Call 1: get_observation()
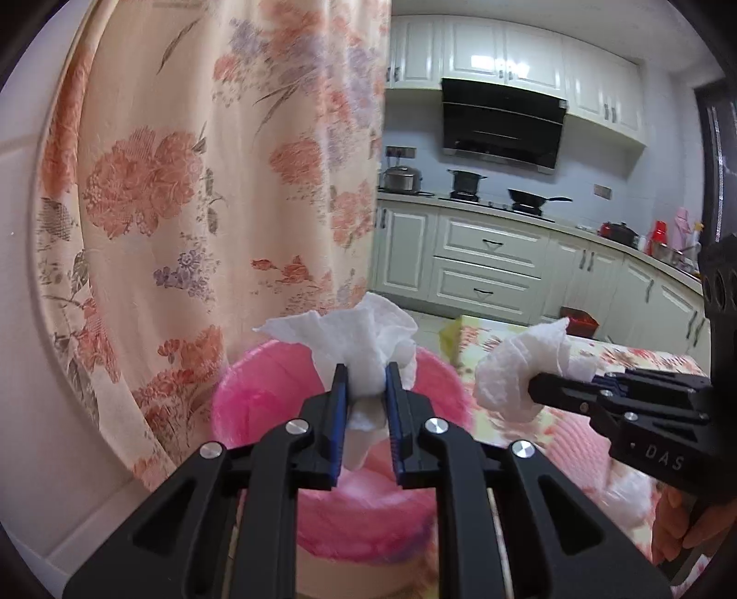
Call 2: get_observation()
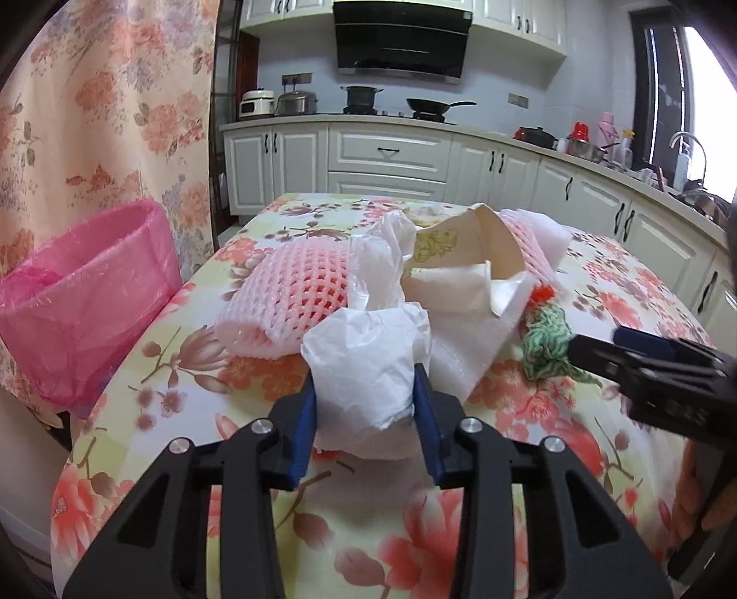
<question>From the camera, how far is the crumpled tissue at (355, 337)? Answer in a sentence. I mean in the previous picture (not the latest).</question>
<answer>The crumpled tissue at (355, 337) sits about 0.1 m away.</answer>
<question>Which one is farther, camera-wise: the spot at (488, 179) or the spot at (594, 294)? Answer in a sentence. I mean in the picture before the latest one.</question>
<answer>The spot at (488, 179) is more distant.</answer>
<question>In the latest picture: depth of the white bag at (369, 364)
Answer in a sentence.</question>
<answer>It's 0.1 m away.</answer>
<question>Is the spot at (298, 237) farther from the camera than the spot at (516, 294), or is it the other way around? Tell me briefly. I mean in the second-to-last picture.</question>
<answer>The spot at (516, 294), by depth.</answer>
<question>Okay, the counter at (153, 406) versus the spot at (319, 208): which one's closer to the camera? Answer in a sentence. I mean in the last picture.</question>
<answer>The counter at (153, 406) is closest.</answer>
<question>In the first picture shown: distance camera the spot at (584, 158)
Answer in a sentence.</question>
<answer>The spot at (584, 158) sits about 1.5 m away.</answer>
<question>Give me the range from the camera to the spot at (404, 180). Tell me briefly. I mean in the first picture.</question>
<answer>Maybe 1.9 m.</answer>
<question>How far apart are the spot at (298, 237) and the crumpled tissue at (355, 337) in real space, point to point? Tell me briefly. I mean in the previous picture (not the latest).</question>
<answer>Straight line: 0.3 m.</answer>
